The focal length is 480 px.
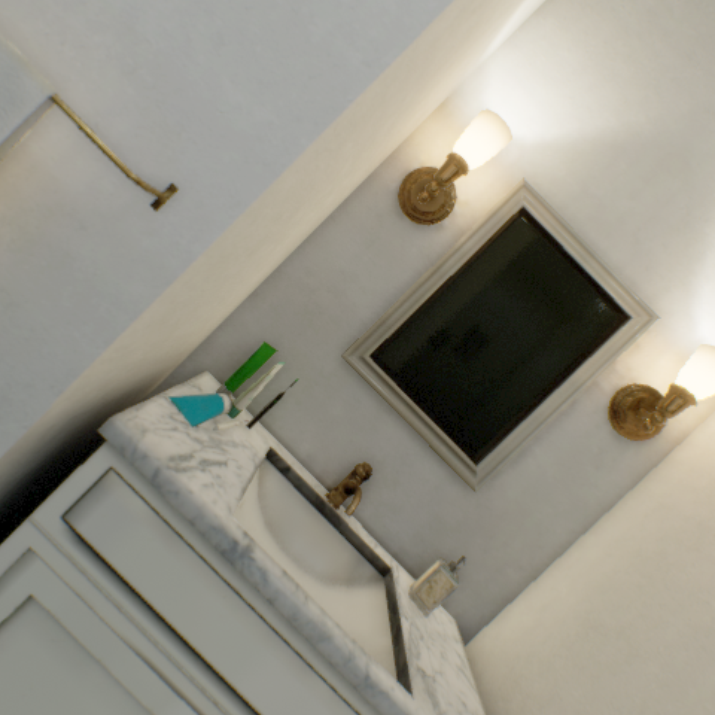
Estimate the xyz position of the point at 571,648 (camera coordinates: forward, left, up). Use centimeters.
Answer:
(110, -46, -62)

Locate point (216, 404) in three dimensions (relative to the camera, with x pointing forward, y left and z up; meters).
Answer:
(1.03, 0.31, -0.10)

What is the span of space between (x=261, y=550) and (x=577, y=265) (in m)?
1.01

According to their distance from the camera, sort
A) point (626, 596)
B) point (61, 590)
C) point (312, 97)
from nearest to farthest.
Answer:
point (312, 97), point (61, 590), point (626, 596)

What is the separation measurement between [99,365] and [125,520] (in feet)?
0.85

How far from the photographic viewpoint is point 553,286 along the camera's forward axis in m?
1.24

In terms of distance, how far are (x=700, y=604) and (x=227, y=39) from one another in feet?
4.18

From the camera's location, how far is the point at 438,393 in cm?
127

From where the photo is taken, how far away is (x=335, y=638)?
2.62ft

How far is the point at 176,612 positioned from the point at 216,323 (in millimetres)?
645

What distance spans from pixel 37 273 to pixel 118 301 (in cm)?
12

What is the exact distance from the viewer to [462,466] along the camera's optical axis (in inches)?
50.4

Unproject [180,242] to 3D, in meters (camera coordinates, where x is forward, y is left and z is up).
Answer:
(0.67, 0.26, 0.17)

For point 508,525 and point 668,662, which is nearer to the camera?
point 668,662

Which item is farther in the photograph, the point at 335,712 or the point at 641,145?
the point at 641,145

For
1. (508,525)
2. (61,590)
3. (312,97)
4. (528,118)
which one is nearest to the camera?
(312,97)

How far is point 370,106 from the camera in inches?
28.6

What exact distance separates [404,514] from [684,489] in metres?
0.67

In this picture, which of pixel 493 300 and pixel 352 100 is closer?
pixel 352 100

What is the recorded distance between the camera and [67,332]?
68 centimetres

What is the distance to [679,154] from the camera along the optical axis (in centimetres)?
121

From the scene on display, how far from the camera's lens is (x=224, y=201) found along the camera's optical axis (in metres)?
0.66

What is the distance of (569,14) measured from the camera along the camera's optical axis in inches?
45.9
